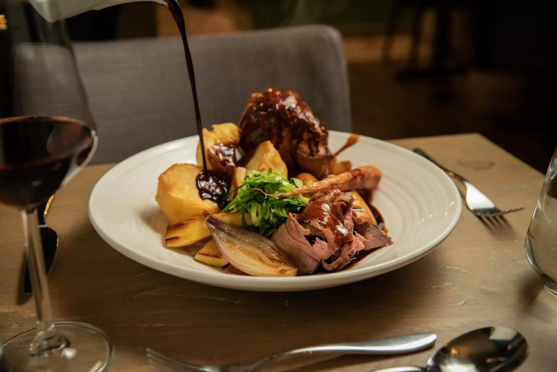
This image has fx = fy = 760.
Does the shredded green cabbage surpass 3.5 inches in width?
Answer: No
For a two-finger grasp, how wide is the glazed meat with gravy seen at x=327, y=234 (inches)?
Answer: 3 inches
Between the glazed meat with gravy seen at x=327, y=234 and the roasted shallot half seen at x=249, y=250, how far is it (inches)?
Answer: 2 inches
